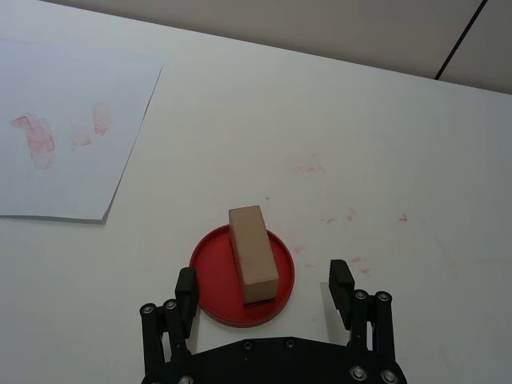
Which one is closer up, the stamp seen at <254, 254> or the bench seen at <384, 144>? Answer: the stamp
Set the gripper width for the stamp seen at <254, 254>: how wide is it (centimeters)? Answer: about 2.0 centimeters
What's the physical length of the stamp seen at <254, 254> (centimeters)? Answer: about 5.5 centimeters
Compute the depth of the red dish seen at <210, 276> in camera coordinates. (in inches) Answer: about 7.5 inches
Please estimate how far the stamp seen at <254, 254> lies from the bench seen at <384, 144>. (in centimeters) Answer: about 18.4 centimeters
